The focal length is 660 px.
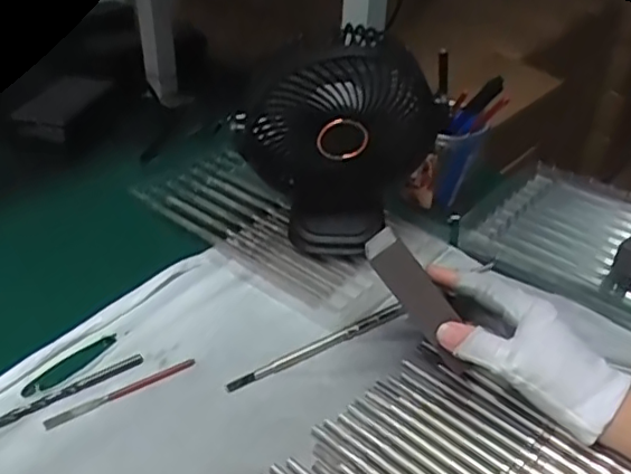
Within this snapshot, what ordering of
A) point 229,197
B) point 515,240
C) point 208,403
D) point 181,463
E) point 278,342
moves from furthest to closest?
point 229,197
point 515,240
point 278,342
point 208,403
point 181,463

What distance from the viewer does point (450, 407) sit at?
17.96 inches

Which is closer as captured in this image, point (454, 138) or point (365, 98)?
point (365, 98)

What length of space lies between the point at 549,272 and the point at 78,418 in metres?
0.39

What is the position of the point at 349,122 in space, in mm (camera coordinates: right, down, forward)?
(26, -87, 497)

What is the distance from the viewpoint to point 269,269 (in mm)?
578

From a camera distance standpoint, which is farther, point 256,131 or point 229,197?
point 229,197

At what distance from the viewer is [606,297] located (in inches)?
21.34

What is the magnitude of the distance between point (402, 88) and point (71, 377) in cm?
32.4

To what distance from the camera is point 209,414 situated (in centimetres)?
44.9

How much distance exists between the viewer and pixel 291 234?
584 millimetres

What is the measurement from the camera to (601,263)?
0.57 metres

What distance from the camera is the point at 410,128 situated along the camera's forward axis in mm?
544

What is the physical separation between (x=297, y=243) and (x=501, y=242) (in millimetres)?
188

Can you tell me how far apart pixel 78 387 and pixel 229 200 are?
0.25m

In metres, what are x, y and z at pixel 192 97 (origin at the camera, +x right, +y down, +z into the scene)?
(-0.165, -0.188, 0.886)

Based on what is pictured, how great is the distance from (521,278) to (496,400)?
15.1 centimetres

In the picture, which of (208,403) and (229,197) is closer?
(208,403)

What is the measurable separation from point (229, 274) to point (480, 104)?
0.30 metres

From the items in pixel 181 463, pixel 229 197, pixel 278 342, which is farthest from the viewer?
pixel 229 197

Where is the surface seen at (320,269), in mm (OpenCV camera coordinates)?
(4, 29, 574)

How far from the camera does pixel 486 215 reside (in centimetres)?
64.2

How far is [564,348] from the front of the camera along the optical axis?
0.42 meters
